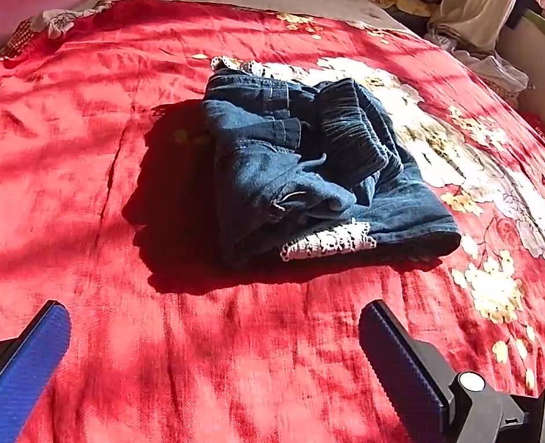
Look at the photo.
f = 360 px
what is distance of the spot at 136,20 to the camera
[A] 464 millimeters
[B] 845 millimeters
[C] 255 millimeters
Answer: [A]
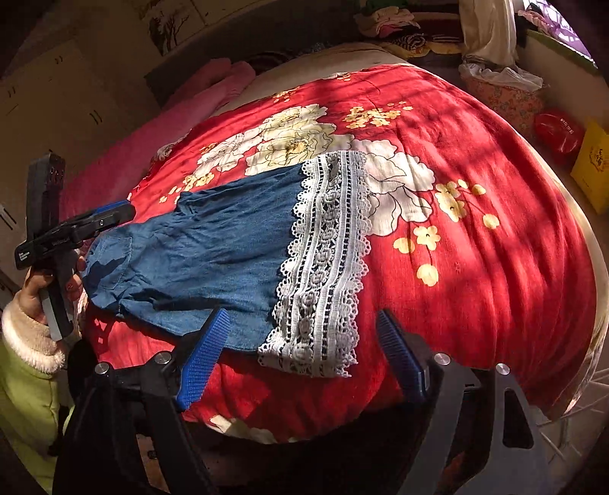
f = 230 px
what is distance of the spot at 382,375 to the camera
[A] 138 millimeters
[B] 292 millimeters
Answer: [A]
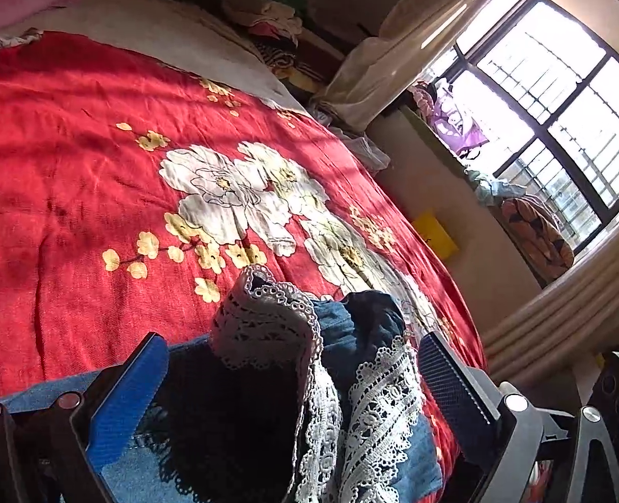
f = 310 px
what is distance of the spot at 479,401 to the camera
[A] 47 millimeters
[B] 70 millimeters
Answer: [B]
